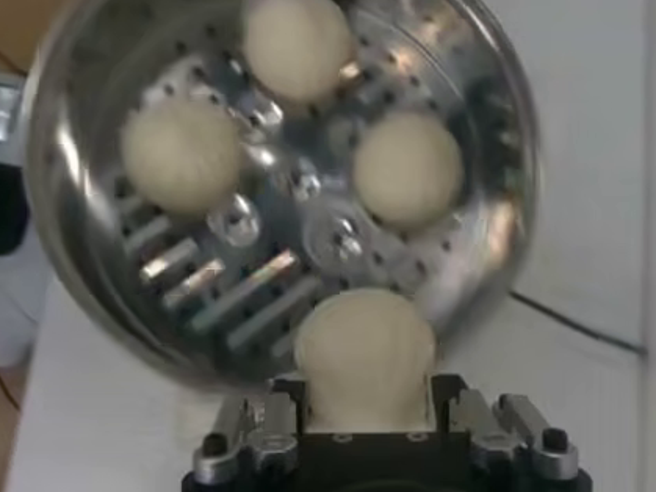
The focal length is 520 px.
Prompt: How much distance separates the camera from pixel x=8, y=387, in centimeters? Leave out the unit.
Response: 115.9

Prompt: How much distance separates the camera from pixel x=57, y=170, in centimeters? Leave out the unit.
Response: 31.2

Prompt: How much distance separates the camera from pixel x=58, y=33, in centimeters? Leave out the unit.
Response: 29.3

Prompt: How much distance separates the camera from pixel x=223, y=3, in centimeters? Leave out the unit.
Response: 37.6

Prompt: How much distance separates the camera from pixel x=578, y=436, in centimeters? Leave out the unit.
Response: 49.6

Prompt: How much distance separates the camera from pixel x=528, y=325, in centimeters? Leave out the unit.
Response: 51.2

